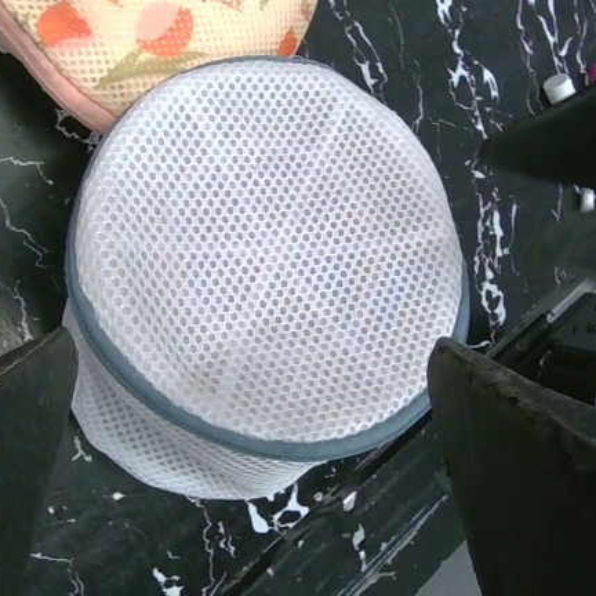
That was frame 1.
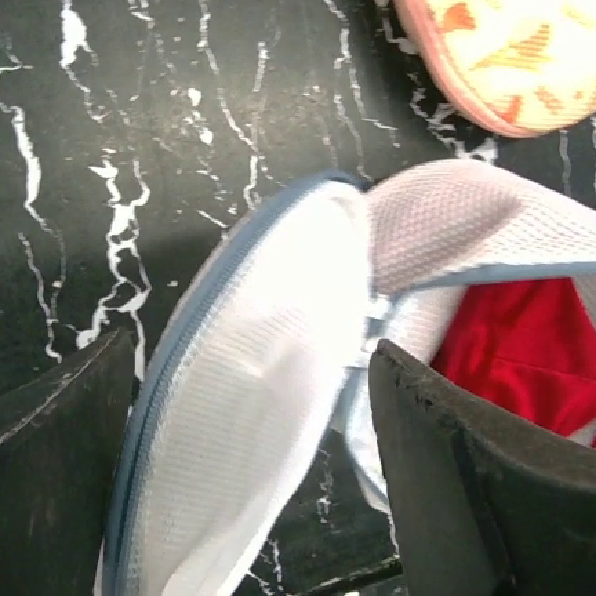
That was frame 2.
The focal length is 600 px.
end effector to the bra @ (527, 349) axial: 8.5 cm.
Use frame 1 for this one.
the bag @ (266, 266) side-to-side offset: 0.6 cm to the right.
